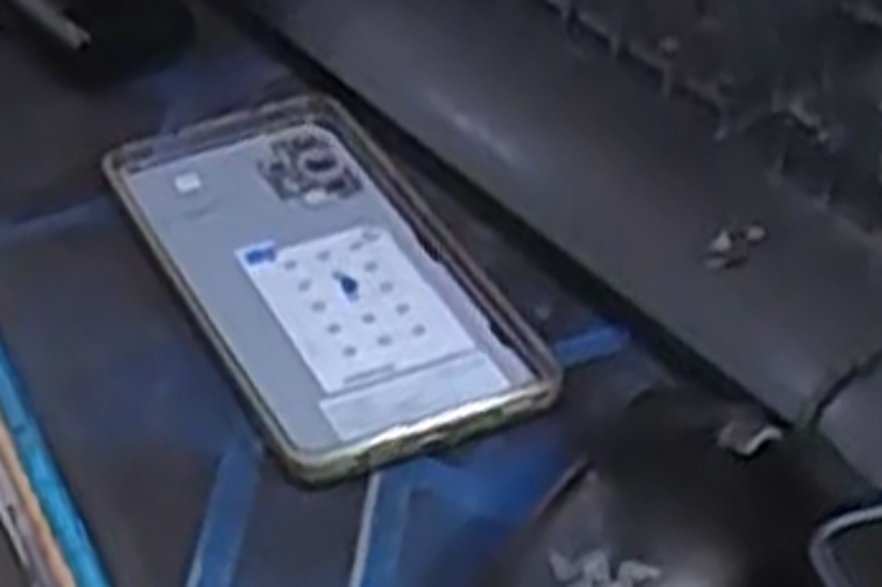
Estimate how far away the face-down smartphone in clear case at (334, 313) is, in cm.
53.1
